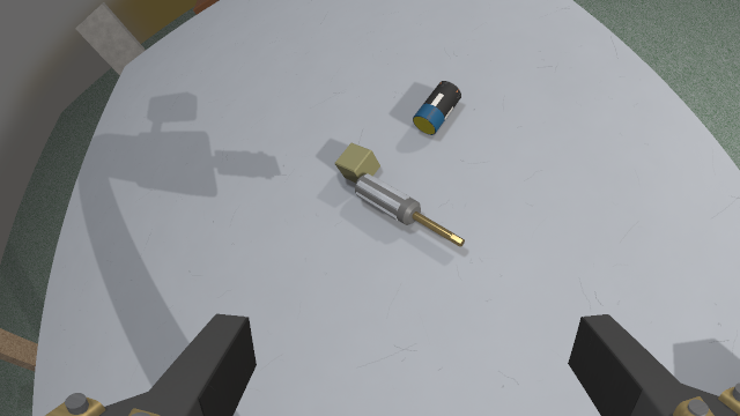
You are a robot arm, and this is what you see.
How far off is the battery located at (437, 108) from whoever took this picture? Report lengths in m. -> 0.341 m
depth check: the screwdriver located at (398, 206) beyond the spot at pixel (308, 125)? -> No
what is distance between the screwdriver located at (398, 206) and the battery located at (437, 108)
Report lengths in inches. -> 4.2 in
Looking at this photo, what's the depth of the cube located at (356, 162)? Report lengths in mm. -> 337 mm
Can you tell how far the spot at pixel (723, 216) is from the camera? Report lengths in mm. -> 213 mm
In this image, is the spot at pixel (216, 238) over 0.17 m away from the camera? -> Yes
